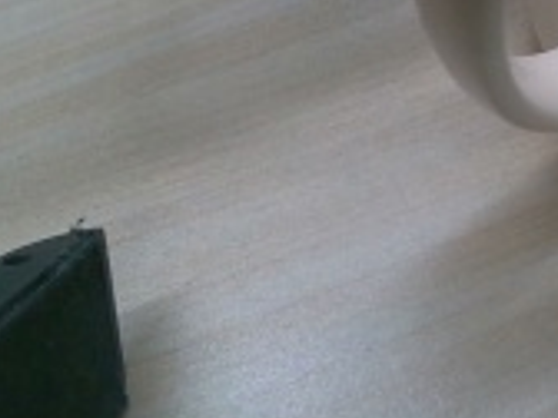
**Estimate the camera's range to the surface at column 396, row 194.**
10.8 cm

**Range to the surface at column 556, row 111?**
8.3 cm

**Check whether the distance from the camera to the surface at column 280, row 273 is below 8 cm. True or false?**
false

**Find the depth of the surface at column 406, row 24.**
12.3 cm

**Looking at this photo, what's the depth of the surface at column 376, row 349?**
9.8 cm

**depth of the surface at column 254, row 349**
10.1 cm

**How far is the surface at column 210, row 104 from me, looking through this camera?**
12.0 cm

